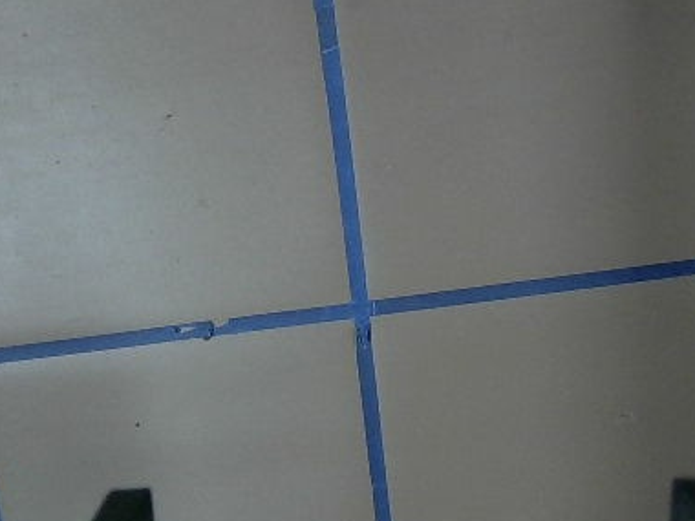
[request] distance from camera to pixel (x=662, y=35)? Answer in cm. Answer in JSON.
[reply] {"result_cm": 46.5}
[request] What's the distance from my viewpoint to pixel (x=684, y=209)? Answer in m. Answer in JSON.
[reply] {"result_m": 0.502}
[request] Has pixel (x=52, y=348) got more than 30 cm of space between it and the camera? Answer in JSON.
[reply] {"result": true}
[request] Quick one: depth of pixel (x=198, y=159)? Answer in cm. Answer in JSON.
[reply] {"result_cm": 47.8}
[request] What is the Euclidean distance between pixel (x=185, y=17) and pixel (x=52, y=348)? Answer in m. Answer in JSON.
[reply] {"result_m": 0.214}
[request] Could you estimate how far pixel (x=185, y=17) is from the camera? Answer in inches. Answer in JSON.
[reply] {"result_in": 17.7}
